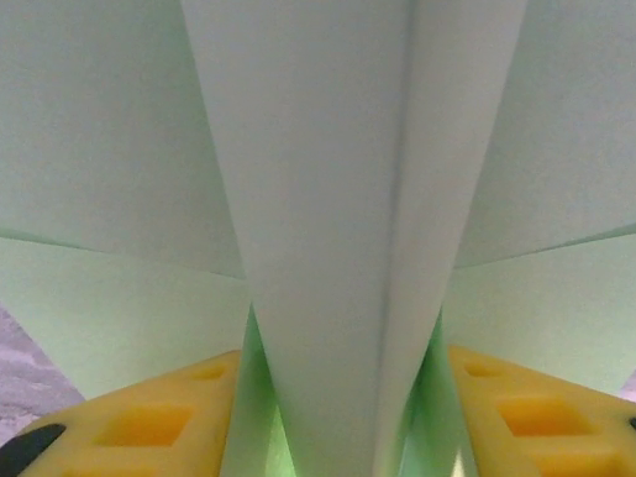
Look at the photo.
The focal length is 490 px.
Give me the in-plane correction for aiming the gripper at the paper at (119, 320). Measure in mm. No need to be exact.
left 41mm / up 12mm
